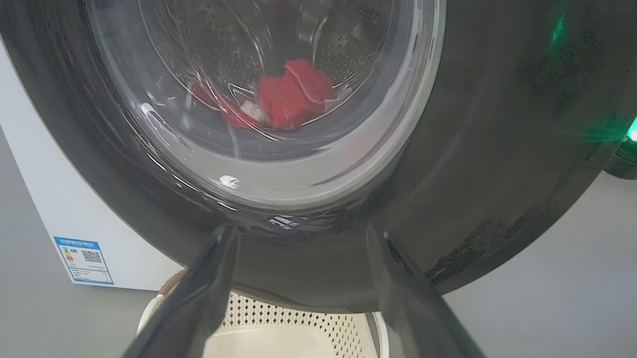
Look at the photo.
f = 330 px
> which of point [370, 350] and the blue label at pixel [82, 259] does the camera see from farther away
the blue label at pixel [82, 259]
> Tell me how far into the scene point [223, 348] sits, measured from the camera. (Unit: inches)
about 20.0 inches
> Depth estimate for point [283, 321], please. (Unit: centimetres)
about 55.1 centimetres
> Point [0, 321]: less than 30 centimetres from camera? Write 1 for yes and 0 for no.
0
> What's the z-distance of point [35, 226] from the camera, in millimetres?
about 611 millimetres
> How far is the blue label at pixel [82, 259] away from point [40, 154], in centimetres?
about 20.3 centimetres
